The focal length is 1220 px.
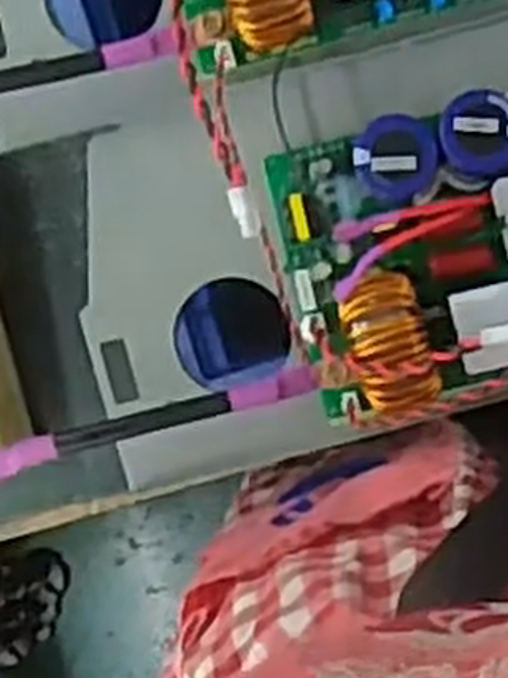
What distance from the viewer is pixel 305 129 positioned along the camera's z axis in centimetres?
55.9

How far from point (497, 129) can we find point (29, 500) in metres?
0.318

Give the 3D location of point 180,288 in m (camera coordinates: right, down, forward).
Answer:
(-0.033, -0.023, 0.570)

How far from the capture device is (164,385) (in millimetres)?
574

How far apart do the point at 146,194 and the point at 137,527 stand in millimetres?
426

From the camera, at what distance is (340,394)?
55.0 cm

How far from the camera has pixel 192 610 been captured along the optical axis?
1.633 ft

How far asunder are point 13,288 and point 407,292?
0.842ft

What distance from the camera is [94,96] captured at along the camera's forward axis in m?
0.568

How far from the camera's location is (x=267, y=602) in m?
0.464

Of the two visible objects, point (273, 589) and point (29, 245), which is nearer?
point (273, 589)

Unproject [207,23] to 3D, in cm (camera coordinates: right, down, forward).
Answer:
(-2.0, -13.8, 54.0)

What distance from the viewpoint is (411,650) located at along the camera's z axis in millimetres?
283

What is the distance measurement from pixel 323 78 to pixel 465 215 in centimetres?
9.5

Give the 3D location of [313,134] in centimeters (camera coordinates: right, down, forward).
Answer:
(2.8, -9.4, 56.0)

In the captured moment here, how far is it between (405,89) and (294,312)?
116 mm

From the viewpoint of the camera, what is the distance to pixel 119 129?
1.852 ft

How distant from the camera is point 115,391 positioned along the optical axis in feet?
1.894

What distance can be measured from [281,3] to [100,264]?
148 millimetres
